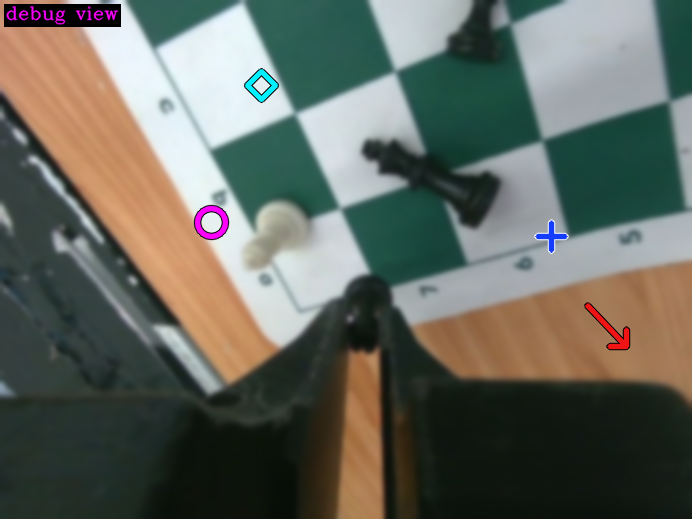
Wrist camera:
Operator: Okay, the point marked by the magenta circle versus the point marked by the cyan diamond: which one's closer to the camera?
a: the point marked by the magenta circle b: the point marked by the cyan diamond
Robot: b
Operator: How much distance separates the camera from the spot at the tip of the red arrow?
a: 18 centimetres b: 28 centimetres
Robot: a
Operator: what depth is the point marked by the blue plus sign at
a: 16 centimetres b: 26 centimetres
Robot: a
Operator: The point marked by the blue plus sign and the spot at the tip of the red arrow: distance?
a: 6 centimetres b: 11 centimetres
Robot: a
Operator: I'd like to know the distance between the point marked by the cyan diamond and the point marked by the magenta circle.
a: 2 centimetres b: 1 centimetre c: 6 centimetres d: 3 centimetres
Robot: c
